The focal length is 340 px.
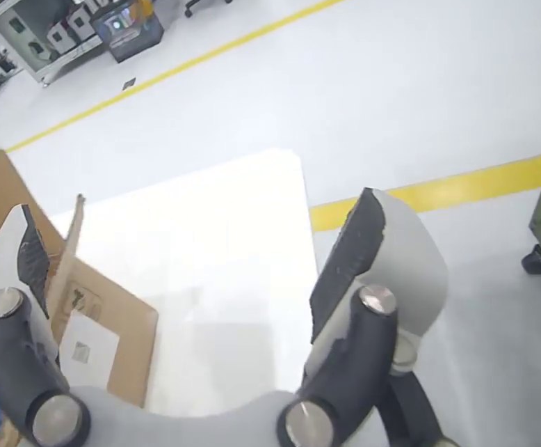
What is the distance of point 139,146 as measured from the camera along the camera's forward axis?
5.917 ft

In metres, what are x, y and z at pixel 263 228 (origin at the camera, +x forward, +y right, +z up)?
(0.447, -0.012, -0.007)

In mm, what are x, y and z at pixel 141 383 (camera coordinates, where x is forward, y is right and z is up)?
(373, -148, -186)

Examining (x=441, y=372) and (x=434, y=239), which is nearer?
(x=441, y=372)

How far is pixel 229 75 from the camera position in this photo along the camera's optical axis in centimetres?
187.8

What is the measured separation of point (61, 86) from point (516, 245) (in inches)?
142.77

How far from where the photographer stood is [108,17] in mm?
2410

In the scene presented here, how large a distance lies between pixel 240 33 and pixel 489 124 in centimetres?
160.4

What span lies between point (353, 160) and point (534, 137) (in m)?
0.518

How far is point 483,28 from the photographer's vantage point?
4.669ft

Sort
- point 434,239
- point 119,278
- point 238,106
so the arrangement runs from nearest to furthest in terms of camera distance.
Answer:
1. point 119,278
2. point 434,239
3. point 238,106

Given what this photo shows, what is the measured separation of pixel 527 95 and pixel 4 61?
19.931 ft

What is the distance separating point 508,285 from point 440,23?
119.7 cm

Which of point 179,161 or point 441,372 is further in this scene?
point 179,161

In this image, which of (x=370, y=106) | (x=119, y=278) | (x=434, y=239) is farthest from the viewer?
(x=370, y=106)

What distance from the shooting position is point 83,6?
8.679 feet

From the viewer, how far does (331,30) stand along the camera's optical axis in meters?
1.784

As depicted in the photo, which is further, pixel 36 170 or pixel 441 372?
pixel 36 170

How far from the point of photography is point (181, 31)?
8.283 ft

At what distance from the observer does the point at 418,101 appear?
52.30 inches

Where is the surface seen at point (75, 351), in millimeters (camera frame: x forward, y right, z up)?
(289, -182, -123)

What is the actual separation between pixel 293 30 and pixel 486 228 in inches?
58.99

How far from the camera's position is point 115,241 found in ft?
1.722
